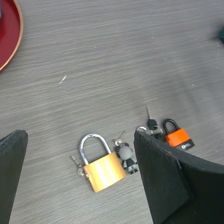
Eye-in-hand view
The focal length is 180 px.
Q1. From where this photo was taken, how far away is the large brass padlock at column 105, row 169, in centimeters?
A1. 32.3

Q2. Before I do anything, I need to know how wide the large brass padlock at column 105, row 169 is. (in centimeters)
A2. 6.5

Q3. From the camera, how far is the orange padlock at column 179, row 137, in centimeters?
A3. 36.5

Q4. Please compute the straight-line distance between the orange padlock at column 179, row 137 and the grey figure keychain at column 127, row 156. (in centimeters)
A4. 11.6

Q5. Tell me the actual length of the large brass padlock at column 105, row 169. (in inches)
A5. 3.9

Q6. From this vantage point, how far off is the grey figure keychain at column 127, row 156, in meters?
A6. 0.342

